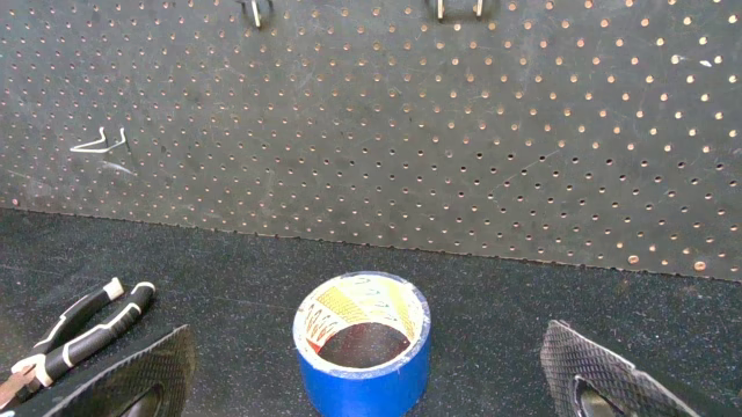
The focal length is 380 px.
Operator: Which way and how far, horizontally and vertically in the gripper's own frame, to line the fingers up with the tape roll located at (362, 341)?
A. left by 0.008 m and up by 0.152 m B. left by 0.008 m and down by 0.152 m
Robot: B. left by 0.008 m and down by 0.152 m
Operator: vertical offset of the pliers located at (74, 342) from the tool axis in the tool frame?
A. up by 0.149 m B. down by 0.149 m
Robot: B. down by 0.149 m
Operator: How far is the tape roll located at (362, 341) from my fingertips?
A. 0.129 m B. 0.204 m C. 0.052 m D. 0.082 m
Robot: B. 0.204 m
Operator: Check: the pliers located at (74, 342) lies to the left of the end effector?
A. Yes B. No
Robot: A. Yes
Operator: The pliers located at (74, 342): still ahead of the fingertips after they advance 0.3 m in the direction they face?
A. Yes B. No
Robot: B. No
